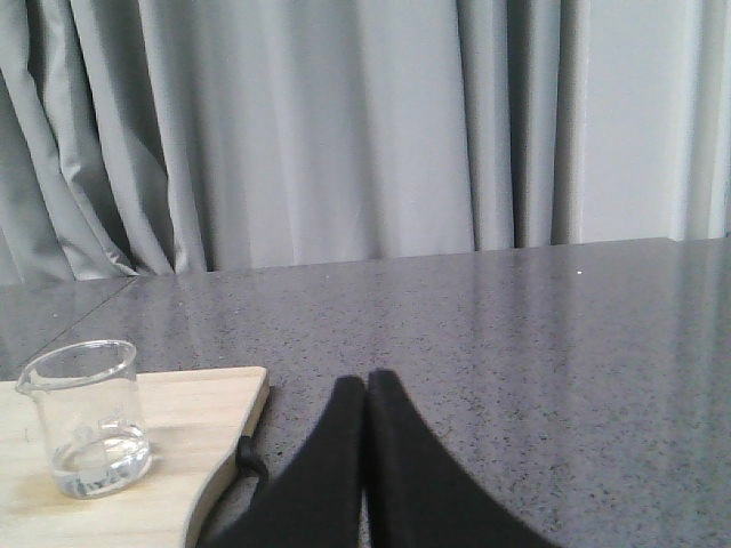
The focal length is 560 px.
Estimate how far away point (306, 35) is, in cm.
64.9
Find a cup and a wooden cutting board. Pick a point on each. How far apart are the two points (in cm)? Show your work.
Cup: at (82, 385), depth ≈ 27.7 cm
Wooden cutting board: at (199, 411), depth ≈ 33.7 cm
Difference in the image plane ≈ 4.8 cm
Depth difference = 33.7 - 27.7 = 6.0 cm
Total distance = √(difference in the image plane² + depth difference²) = √(4.8² + 6.0²) = 7.7 cm
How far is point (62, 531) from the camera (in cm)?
24.4
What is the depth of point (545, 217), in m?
0.714
